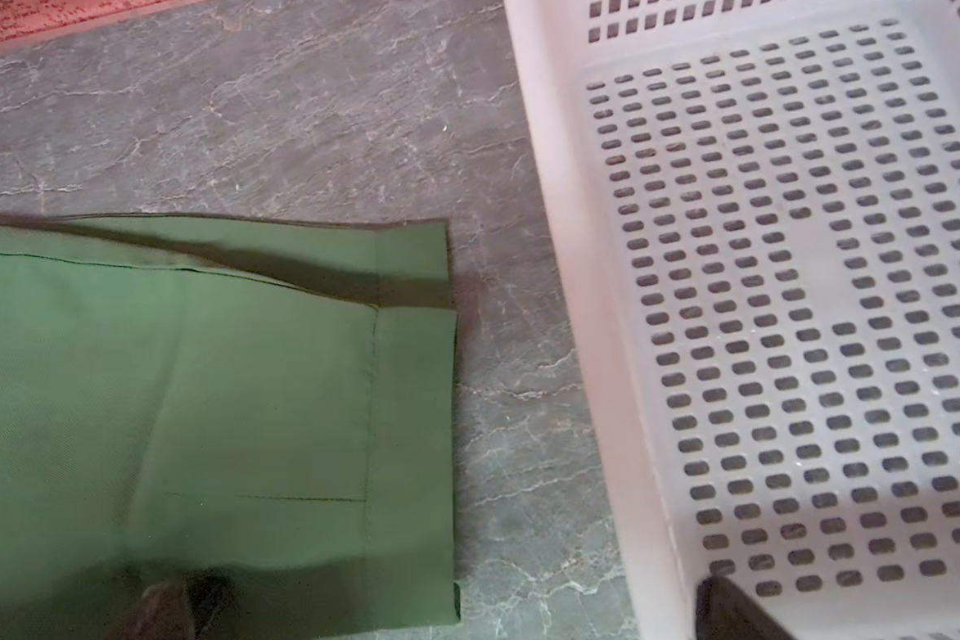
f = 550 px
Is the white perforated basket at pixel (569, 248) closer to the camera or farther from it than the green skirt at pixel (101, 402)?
closer

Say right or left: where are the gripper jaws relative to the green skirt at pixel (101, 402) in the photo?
right

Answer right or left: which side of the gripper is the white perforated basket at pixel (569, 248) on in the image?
right

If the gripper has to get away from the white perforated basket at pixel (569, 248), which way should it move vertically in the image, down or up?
down

